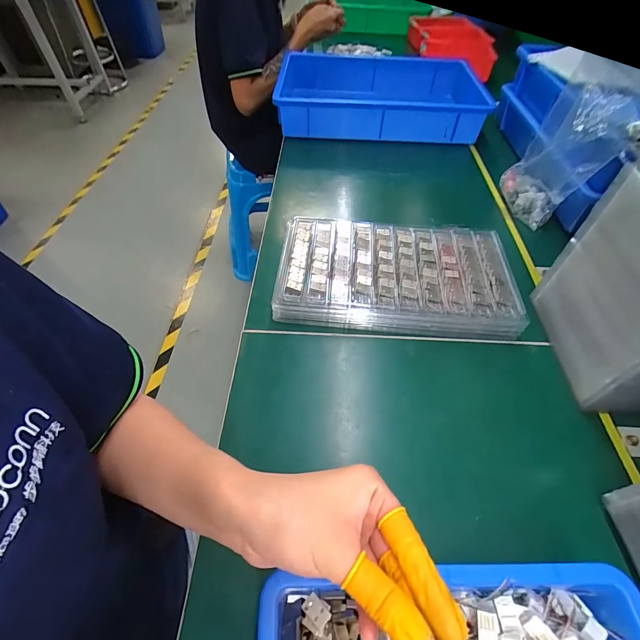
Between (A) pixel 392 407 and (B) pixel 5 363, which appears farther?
(A) pixel 392 407

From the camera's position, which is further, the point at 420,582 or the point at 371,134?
the point at 371,134

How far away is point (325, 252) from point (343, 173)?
0.30 m

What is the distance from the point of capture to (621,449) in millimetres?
348

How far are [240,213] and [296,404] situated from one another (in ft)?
3.89

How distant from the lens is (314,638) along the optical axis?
0.23 m

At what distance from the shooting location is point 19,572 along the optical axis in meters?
0.17

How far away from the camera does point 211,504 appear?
0.21 metres

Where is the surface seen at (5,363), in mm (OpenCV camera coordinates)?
(-169, 23, 188)

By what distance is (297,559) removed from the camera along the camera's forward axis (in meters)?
0.18

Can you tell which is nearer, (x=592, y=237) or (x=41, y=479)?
(x=41, y=479)

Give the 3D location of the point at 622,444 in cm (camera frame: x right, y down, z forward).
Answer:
(30.1, 12.4, 35.0)

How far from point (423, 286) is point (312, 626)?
0.34m

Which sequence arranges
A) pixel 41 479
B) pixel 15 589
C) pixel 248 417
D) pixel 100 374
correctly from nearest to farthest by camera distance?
pixel 15 589 < pixel 41 479 < pixel 100 374 < pixel 248 417

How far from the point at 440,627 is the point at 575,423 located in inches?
11.33

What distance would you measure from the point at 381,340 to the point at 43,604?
1.138ft

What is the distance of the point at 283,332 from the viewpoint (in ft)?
1.41

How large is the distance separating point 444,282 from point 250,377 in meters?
0.26

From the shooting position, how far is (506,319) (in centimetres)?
40.4

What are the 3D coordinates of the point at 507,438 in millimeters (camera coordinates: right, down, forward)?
(192, 122, 361)

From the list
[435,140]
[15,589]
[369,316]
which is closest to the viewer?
[15,589]

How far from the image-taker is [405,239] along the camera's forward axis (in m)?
0.48

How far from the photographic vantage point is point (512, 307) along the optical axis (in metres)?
0.41
